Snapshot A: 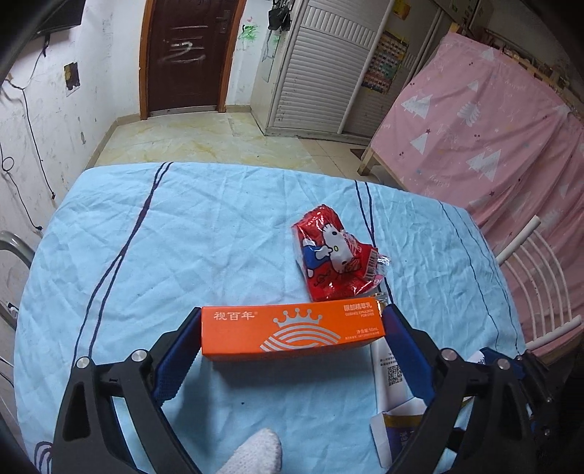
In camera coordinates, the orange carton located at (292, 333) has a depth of 9 centimeters.
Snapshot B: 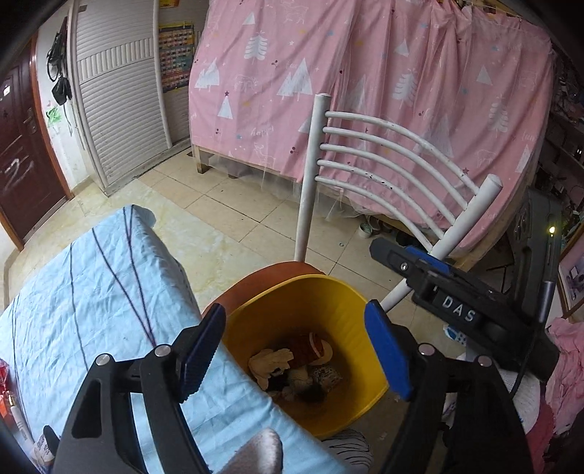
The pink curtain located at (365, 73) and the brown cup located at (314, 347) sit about 112 centimeters from each other.
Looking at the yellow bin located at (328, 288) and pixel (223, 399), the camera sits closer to pixel (223, 399).
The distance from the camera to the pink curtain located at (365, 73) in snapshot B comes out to 78 centimeters.
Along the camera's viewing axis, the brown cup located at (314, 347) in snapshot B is 40 centimeters out.
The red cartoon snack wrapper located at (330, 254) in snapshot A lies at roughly 14 centimeters from the camera.
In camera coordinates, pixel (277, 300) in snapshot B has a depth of 33 centimeters.
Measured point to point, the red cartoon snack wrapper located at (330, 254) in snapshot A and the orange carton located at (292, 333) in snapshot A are 6 centimeters apart.
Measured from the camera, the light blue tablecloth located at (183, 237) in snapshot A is 15 centimeters away.
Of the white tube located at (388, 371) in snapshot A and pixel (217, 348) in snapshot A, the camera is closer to pixel (217, 348) in snapshot A.
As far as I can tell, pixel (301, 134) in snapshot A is 186 centimeters from the camera.
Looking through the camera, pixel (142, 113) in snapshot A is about 152 centimeters away.
